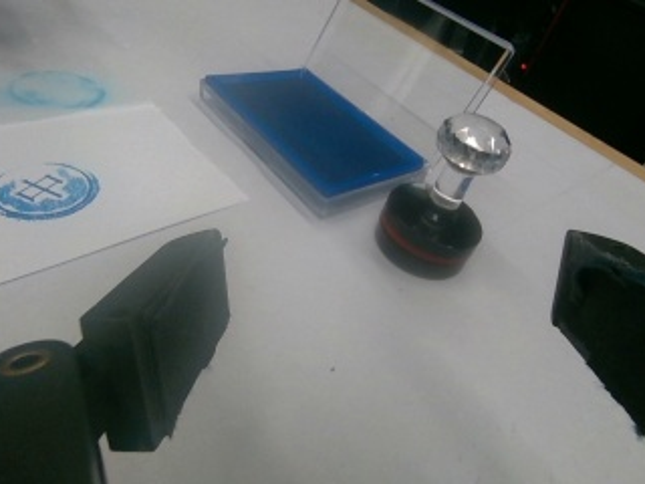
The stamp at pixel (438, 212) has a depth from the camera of 21 cm.
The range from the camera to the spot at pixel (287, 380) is 16 cm.
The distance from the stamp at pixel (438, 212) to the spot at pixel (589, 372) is 10 cm.
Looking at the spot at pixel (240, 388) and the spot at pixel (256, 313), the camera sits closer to the spot at pixel (240, 388).
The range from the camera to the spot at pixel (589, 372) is 20 cm.
